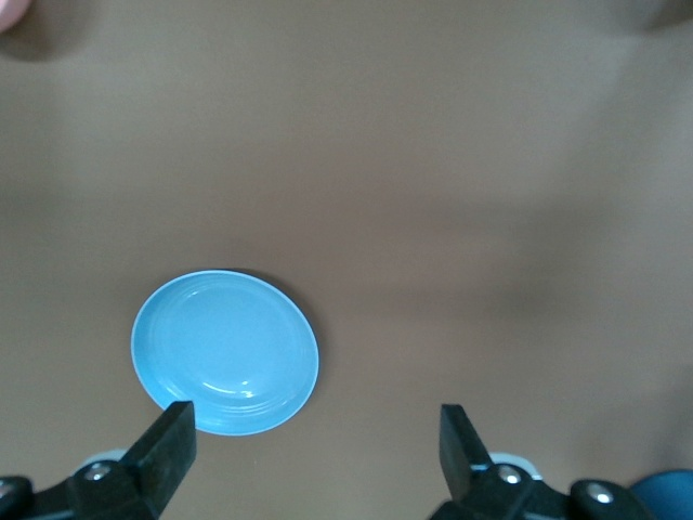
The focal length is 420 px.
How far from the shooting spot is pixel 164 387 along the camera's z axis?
472mm

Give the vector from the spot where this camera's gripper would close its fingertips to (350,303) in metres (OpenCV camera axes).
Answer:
(0.012, -0.015, 0.284)

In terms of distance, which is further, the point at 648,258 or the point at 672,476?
the point at 672,476

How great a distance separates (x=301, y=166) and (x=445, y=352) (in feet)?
0.833

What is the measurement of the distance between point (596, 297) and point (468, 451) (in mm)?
402

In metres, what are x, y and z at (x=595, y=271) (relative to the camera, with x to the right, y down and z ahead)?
(0.257, 0.010, 0.436)

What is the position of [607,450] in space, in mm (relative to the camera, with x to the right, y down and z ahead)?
(316, 230, 507)

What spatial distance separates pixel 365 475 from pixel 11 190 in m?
0.501

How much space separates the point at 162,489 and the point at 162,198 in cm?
34.3

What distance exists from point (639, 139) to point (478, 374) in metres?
0.288

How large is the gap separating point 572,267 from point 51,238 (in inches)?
21.24

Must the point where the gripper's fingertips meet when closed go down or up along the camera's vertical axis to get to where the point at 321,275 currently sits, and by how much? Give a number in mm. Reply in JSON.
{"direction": "up", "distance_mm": 45}

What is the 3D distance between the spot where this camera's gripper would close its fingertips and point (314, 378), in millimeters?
294

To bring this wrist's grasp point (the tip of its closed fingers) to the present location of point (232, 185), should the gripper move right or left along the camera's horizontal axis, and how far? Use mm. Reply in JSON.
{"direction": "left", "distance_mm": 104}

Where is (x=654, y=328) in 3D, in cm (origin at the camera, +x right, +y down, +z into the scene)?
(33.6, 7.4, 45.6)

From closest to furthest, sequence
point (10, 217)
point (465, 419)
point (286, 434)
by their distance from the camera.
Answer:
point (465, 419) → point (10, 217) → point (286, 434)

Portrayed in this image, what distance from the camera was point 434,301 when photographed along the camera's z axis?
44.7cm

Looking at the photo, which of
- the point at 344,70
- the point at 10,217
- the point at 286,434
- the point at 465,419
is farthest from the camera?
the point at 286,434

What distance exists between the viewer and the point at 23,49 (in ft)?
1.222

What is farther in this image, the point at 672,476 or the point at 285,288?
the point at 672,476

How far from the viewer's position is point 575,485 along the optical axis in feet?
0.326

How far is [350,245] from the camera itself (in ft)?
1.404

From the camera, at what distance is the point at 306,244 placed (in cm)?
42.8

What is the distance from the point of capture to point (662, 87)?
381 mm

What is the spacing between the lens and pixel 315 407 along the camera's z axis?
1.603ft

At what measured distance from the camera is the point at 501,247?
16.85 inches

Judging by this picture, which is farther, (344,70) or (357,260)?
(357,260)
